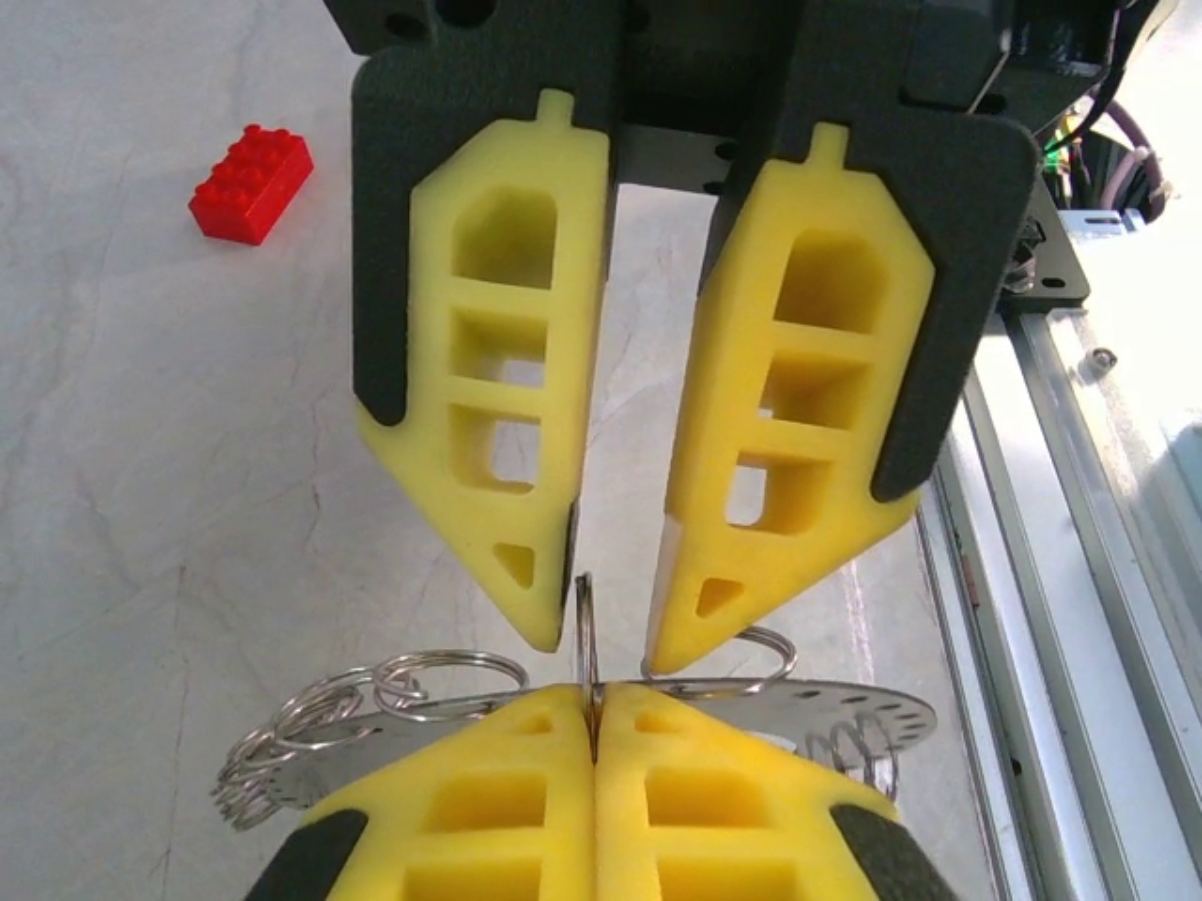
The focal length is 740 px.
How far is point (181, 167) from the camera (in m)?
0.396
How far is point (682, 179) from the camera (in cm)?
12.6
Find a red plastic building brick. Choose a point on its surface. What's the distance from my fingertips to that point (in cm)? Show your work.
Where the fingertips would meet: pixel (596, 731), depth: about 9.3 cm
Red plastic building brick: pixel (248, 188), depth: about 35.7 cm
Ahead = object depth - fingertip depth = 35.7 - 9.3 = 26.4 cm
Right of the fingertips: about -16.8 cm
Down from the fingertips: about -16.4 cm
Total distance = sqrt(ahead^2 + right^2 + down^2) = sqrt(26.4^2 + (-16.8)^2 + (-16.4)^2) = 35.3 cm
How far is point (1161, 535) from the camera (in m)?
0.280
